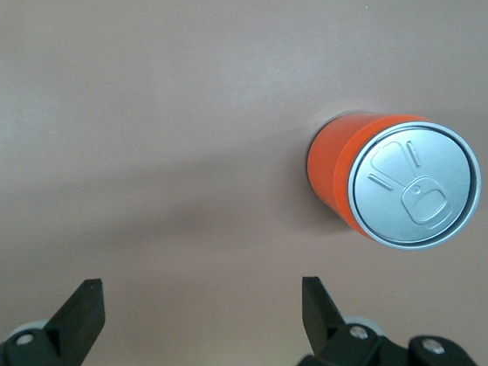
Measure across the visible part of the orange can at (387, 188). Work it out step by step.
Actual span ≈ 16.4 cm
Edges: (366, 236), (420, 117)
Span in the image = √((420 − 366)² + (236 − 117)²) = 131 px
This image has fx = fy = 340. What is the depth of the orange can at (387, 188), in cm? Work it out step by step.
Distance = focal length × actual span ÷ span in the image = 340 × 16.4 ÷ 131 = 42.6 cm
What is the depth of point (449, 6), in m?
0.583
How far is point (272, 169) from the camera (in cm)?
63.2
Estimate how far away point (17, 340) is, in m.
0.118
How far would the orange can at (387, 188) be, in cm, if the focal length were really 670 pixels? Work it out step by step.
Distance = focal length × actual span ÷ span in the image = 670 × 16.4 ÷ 131 = 83.9 cm
